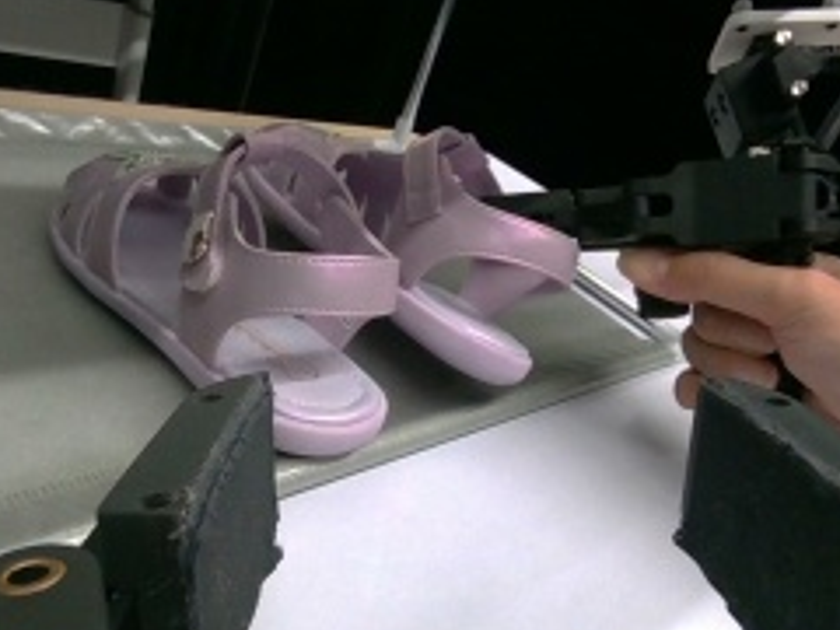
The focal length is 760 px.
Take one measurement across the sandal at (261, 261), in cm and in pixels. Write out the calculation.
Physical size: about 8.3 cm
Edges: (171, 363), (334, 180)
Size in pixels = sqrt((334 - 171)^2 + (363 - 180)^2) = 245 px
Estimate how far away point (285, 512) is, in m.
0.224
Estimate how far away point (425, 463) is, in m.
0.269
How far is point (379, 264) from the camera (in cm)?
22.0
